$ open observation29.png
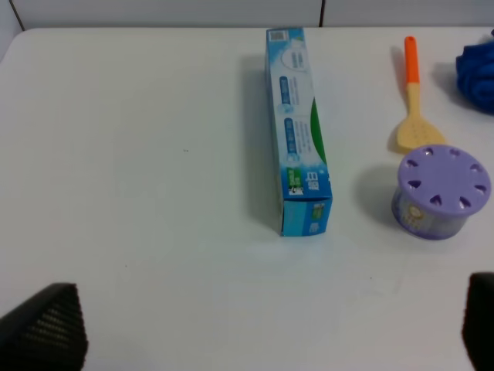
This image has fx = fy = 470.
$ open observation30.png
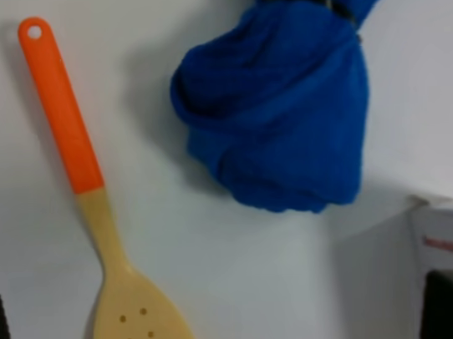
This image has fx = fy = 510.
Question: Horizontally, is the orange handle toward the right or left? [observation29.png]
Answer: Right

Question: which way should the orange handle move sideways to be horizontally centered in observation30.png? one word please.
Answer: Right

